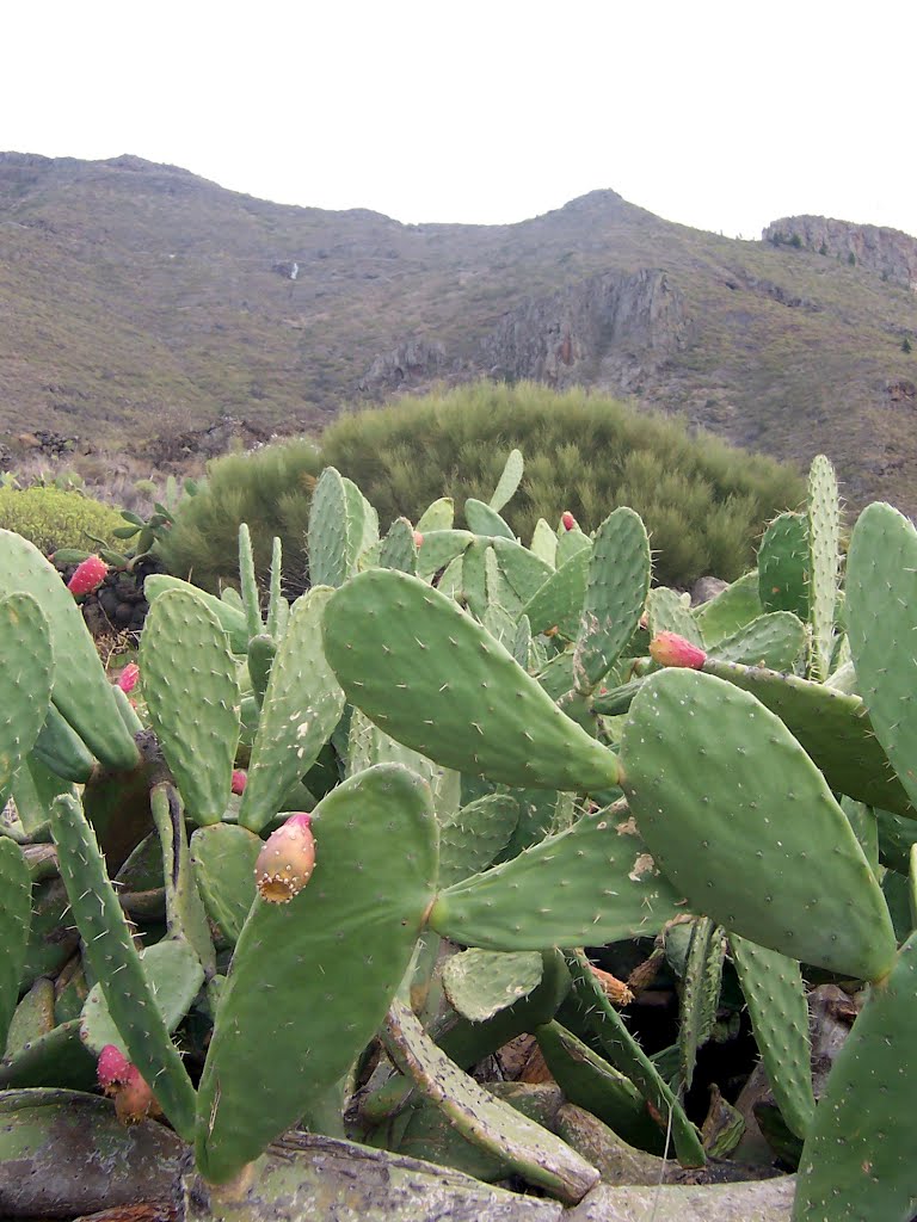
Determine the physical width of the green cactus paddle at pixel column 451, row 687. Report lengths in mm. Answer: 129 mm
How much is the width of the pink cactus fruit at pixel column 287, row 861? Report lengths in mm. Answer: 43 mm
Length of the straight line joining the cactus pad at pixel column 318, row 966 and the green cactus paddle at pixel column 451, row 687? Report lengths in mm. Answer: 286 mm
Compare the pink cactus fruit at pixel column 287, row 861 with the green cactus paddle at pixel column 451, row 687 and say which is bigger. Answer: the green cactus paddle
From end to end, how long is the cactus pad at pixel column 318, row 966? Report lengths in mm. Answer: 378 mm
